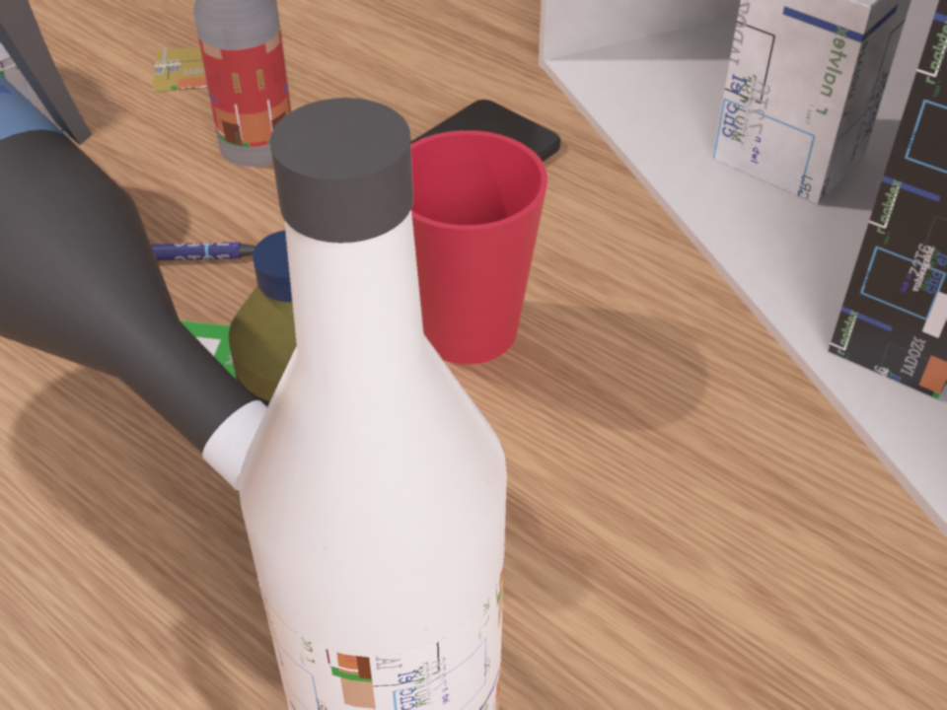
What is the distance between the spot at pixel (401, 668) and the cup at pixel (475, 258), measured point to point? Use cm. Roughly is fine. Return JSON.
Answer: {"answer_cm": 26}
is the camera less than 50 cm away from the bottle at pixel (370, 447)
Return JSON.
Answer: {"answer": true}
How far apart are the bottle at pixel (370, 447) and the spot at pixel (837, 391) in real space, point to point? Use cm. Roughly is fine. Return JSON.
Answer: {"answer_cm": 37}
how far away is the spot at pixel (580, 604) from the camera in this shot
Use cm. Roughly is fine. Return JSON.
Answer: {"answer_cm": 51}
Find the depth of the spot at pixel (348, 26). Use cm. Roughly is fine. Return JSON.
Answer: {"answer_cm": 86}
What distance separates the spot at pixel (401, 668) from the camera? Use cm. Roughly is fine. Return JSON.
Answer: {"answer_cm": 33}
